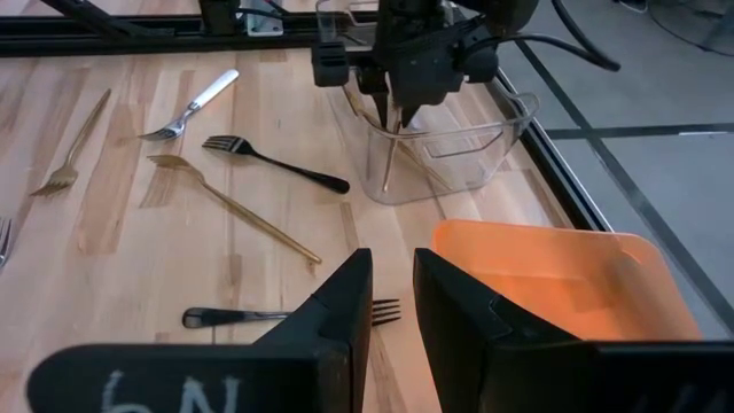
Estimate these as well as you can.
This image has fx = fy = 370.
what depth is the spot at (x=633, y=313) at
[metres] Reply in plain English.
I'd estimate 0.309 m.
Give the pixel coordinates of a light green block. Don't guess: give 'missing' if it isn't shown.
missing
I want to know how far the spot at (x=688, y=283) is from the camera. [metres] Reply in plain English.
1.318 m.
